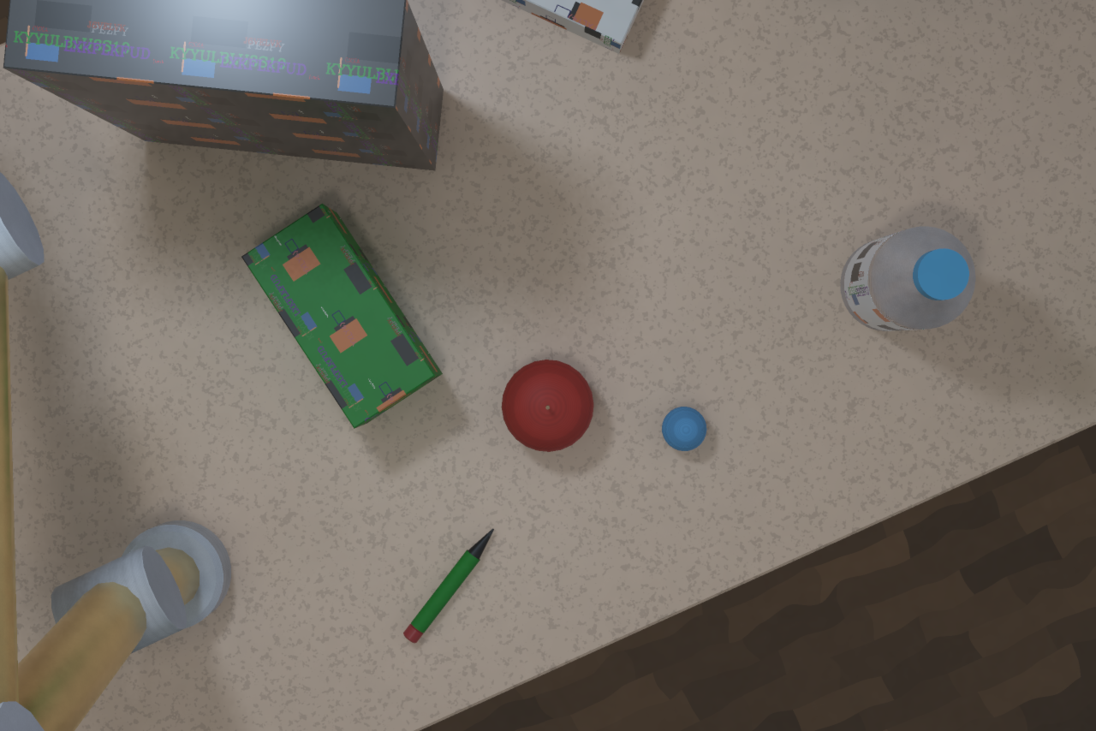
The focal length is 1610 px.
The point at (583, 378) has a depth from the camera of 106 centimetres.
Comparing the bottle at (908, 280) with the box at (241, 73), the object at greater depth is the bottle.
In camera coordinates, the ball at (684, 429) has a depth of 106 centimetres.
The Euclidean distance from the point at (185, 540) to the ball at (684, 429) measures 34 centimetres.
A string stretched from the bottle at (908, 280) to the point at (583, 378) would measure 23 centimetres.
